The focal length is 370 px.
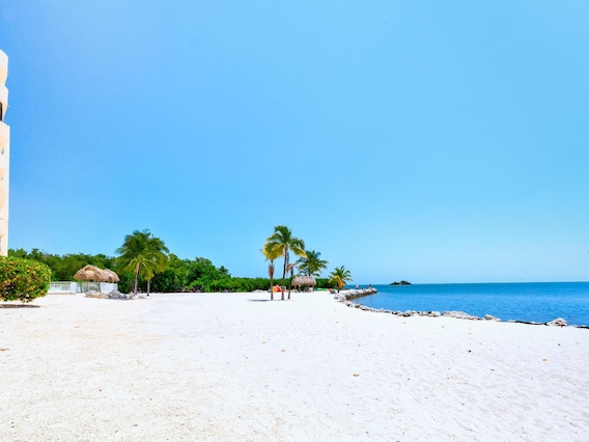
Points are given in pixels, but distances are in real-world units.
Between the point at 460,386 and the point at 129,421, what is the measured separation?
501cm

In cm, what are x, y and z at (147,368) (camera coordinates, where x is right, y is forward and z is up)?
(-268, 683, -270)

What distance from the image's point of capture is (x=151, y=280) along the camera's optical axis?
46.9m

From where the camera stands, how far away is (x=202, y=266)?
5359 centimetres

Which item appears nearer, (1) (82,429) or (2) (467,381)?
(1) (82,429)

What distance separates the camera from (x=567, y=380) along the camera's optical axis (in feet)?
21.5

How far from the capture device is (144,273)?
4304 centimetres

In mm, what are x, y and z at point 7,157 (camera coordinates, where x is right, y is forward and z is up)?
(-21514, 28213, 4783)

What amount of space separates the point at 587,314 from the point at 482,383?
35100 mm

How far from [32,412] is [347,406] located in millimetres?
3993

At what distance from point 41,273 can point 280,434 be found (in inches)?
789

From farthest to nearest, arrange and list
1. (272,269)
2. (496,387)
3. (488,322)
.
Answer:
1. (272,269)
2. (488,322)
3. (496,387)

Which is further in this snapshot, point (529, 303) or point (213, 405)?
point (529, 303)

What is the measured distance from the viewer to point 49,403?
4958 mm

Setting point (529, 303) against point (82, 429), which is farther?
point (529, 303)

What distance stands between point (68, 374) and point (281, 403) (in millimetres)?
3888

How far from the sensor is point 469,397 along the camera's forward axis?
18.3 ft

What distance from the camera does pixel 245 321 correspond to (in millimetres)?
14874

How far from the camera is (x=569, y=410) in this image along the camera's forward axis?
5.18 metres

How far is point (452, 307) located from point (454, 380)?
38552 millimetres

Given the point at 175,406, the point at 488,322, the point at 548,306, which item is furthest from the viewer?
the point at 548,306

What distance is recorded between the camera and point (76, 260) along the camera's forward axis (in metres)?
61.0

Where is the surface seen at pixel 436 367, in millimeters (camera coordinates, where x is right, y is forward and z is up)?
(2786, 7301, -2888)
